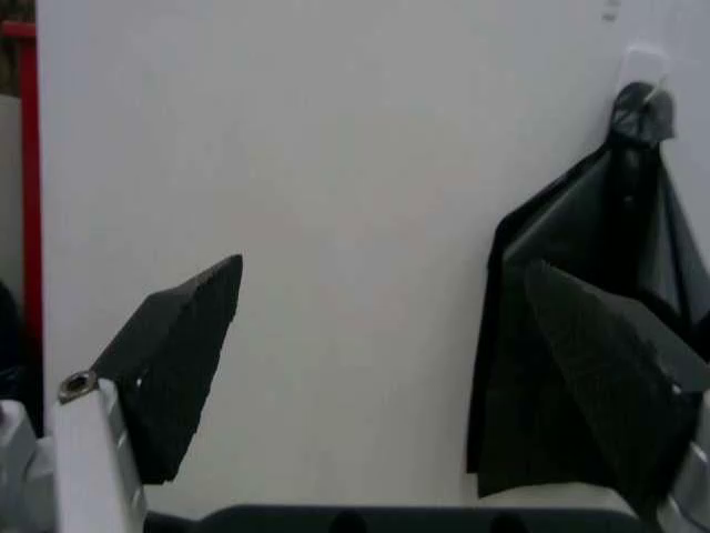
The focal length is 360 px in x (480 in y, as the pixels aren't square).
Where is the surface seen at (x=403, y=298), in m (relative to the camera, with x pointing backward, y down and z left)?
(-0.493, 0.030, -0.066)

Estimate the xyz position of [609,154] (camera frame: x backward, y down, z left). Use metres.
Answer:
(-0.437, -0.104, -0.310)

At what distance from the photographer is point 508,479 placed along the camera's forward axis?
48.0cm

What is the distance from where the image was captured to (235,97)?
1.520 feet

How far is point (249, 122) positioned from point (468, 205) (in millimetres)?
299

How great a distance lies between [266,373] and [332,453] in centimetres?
13.2

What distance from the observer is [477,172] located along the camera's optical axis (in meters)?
0.47

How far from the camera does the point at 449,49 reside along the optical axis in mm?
446

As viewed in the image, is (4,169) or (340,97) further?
(4,169)

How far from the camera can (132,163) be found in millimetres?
479

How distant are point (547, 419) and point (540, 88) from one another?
0.32 meters

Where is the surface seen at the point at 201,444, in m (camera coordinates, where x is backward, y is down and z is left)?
(-0.536, 0.198, 0.231)

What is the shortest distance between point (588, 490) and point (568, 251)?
282mm

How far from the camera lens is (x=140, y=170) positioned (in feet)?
1.58

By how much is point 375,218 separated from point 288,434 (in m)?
0.27

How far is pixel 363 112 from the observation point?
0.46 meters

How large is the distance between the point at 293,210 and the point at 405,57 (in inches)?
8.06

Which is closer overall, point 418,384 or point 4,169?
point 418,384

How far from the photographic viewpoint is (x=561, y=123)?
453mm

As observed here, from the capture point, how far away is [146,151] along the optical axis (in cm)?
47.6
